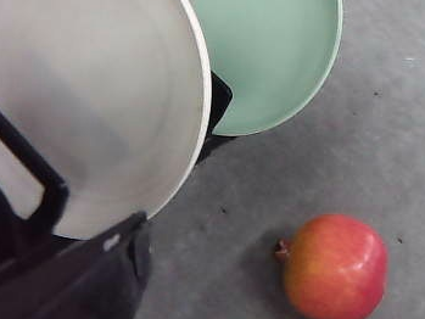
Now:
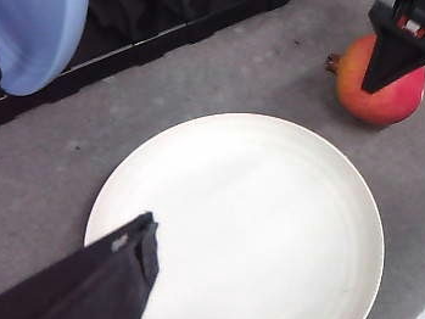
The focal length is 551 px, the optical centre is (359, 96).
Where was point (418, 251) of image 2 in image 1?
out of view
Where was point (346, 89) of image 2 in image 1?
[302, 291]
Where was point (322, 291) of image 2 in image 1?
out of view
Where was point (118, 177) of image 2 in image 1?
out of view
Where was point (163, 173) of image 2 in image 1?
out of view
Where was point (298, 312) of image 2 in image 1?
out of view
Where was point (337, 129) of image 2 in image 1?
out of view
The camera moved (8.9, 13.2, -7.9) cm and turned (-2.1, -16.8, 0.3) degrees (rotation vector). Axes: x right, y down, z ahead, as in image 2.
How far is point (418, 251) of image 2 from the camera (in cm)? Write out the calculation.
Same point in image 1: out of view, so can't triangulate
Estimated depth ≈ 44.8 cm
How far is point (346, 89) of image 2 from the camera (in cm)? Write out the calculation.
Same point in image 1: (302, 291)
Lens distortion: small
Corrected for the turn = (302, 291) rotated by (2.1, 16.8, -0.3) degrees = (466, 271)
Parallax in y = 271 - 89 = 182 px
Pixels from centre = 271 - 96 = 175 px
Depth = (focal length * move down - pixels from centre * move ahead) / parallax = (551 * 13.2 - 175 * (-7.9)) / 182 = (7273.2 - (-1382.5)) / 182 = 8655.7 / 182 = 47.6 cm
